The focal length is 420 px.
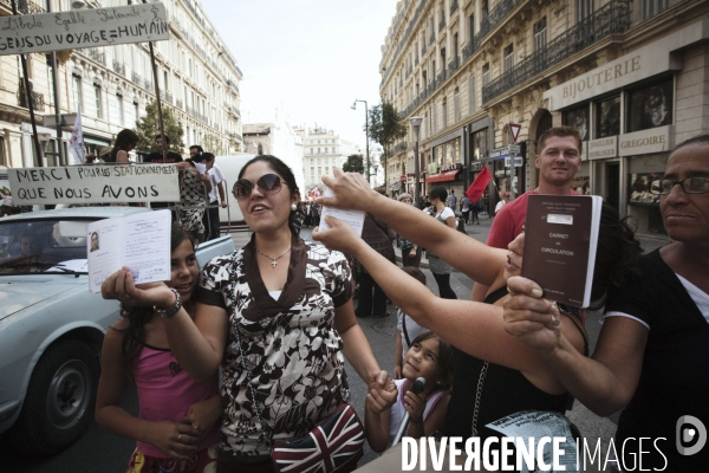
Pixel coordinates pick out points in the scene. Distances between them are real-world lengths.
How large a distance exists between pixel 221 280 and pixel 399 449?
94 cm

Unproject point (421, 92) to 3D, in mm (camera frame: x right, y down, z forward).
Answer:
(6328, -13609, 39781)

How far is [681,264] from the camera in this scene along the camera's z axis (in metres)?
1.47

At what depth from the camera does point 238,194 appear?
1.76 m

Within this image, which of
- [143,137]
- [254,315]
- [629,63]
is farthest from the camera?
[143,137]

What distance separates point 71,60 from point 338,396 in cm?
2887

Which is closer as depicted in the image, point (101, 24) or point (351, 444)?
point (351, 444)

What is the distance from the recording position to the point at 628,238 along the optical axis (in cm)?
137

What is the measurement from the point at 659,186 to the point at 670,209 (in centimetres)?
12

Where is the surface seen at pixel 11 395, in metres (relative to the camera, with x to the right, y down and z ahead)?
(-2.17, 1.00, 2.65)

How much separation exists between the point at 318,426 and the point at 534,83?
20283 millimetres

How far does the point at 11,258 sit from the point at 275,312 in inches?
136

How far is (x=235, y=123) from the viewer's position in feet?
210

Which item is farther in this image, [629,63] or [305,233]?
[305,233]

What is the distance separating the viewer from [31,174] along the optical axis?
4242mm

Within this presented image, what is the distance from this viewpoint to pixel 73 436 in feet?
10.1

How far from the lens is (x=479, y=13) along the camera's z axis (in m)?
25.2

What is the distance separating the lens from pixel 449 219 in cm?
606

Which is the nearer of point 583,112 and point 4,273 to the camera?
point 4,273

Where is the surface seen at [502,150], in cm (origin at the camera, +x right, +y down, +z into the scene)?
(758, -438, 2144)

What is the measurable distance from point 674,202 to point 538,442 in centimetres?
97

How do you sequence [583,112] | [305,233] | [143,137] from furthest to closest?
[143,137] → [305,233] → [583,112]

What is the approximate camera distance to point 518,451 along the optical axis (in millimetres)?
1076
